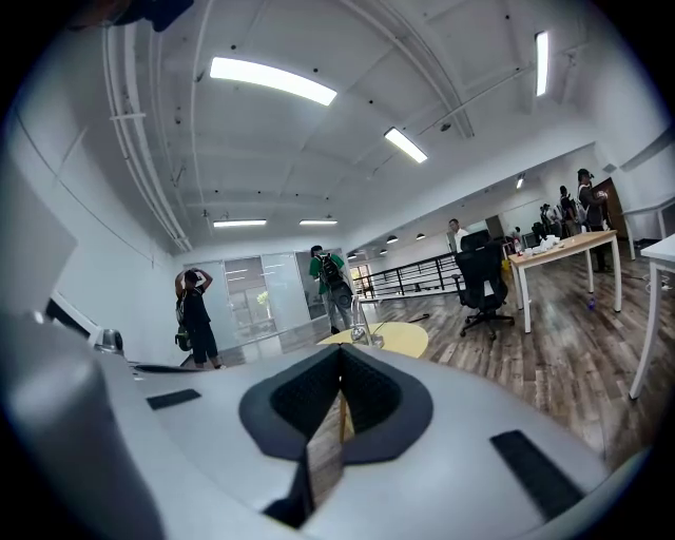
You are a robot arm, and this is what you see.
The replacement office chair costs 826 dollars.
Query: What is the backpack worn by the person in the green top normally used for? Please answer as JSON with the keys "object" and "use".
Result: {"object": "backpack", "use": "carrying belongings on the back"}
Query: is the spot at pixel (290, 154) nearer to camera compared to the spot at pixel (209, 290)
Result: Yes.
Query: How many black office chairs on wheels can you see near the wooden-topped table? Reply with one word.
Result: One
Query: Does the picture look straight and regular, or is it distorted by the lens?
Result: It is strongly distorted by a fisheye lens, with curved lines and dark corners.
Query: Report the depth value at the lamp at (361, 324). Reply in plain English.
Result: From the viewpoint of this photo, the lamp at (361, 324) is 0.64 m away.
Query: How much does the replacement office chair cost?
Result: The replacement office chair costs 826 dollars.
